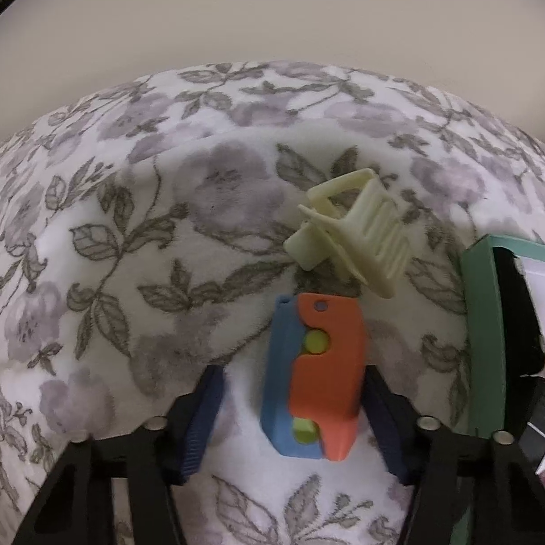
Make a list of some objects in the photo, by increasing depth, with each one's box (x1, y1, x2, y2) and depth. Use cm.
1. clear plastic object: [284, 169, 409, 298]; 9.7 cm
2. red plastic object: [288, 293, 366, 461]; 10.5 cm
3. orange and blue toy: [261, 293, 366, 461]; 10.7 cm

